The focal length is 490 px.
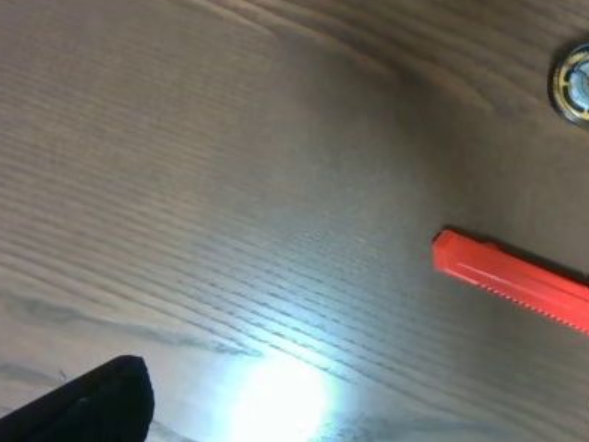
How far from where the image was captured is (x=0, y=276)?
315 millimetres

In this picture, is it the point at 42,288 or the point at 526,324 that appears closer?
the point at 526,324

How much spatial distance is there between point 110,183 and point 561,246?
27.1 centimetres

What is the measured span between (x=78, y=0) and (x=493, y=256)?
28.4cm

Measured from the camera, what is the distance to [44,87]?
0.307 meters

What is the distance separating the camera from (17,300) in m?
0.315

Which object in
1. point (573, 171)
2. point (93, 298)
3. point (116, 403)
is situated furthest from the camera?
point (93, 298)

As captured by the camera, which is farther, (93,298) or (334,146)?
(93,298)

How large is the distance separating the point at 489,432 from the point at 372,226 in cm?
14.5

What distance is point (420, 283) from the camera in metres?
0.285

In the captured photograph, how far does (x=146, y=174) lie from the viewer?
0.302 metres

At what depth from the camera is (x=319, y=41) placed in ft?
0.936

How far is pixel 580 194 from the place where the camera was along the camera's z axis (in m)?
0.270

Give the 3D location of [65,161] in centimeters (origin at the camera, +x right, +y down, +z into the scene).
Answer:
(-13.2, -3.5, 30.7)

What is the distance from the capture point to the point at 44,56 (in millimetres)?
306

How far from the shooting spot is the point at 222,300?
0.300 m

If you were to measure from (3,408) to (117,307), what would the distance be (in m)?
0.091

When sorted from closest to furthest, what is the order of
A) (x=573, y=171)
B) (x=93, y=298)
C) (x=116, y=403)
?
1. (x=116, y=403)
2. (x=573, y=171)
3. (x=93, y=298)

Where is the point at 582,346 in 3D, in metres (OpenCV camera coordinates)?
(0.175, 0.077, 0.274)

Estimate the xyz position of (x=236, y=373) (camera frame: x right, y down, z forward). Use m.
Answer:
(-0.033, 0.091, 0.301)

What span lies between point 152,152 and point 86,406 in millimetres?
235

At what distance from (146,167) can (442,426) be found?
0.236 metres
